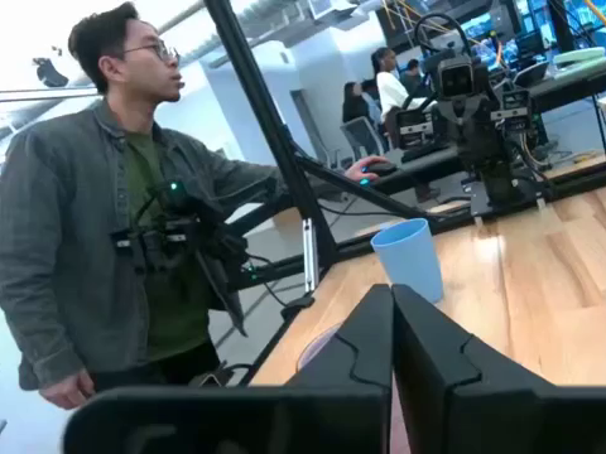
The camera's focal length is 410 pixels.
**would 0.29 meters of forward travel leave the gripper short of the light blue cup**
Yes.

**teleop check: sideways distance from claw to the light blue cup? [m] A rough figure will do.**
Right by 0.05 meters.

